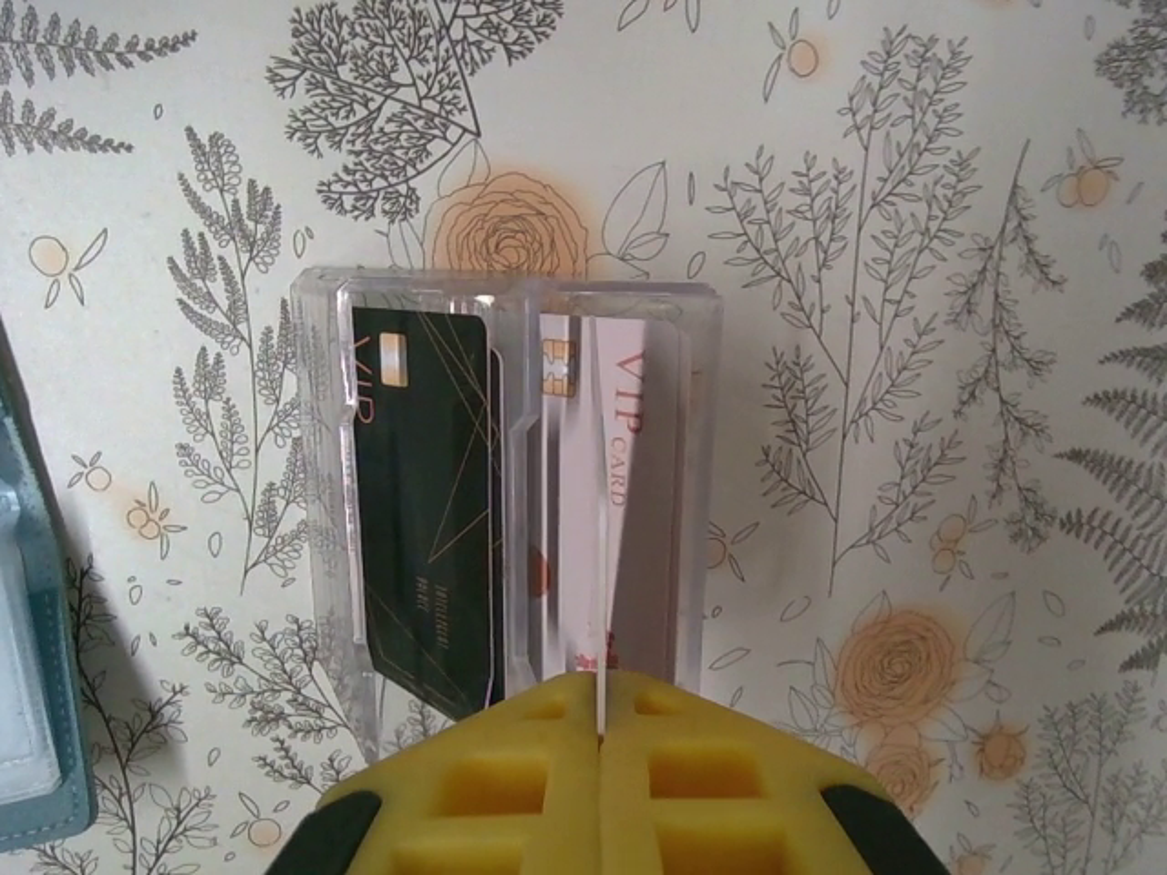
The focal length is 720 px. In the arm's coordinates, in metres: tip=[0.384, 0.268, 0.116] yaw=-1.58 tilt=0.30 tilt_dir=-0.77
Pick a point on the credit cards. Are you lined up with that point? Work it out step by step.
Credit cards: pixel (429, 494)
Spot straight below the gripper: (540, 559)
Offset right in the image ≈ -0.021 m
Offset up in the image ≈ 0.012 m
Image right, in the arm's axes = (cos(yaw), sin(yaw)) = (cos(-1.58), sin(-1.58)) = (-0.009, -1.000)
Image up, in the arm's axes = (-sin(yaw), cos(yaw)) = (1.000, -0.009)
Move = offset right × image right + offset up × image up = -0.021 × (-0.009, -1.000) + 0.012 × (1.000, -0.009) = (0.012, 0.021) m
New position = tip + move = (0.384, 0.268) + (0.012, 0.021) = (0.396, 0.289) m
Length of the move = √(0.012² + 0.021²) = 0.024 m
Lined up (within 0.02 m)? 0.024 ≥ 0.02, so no
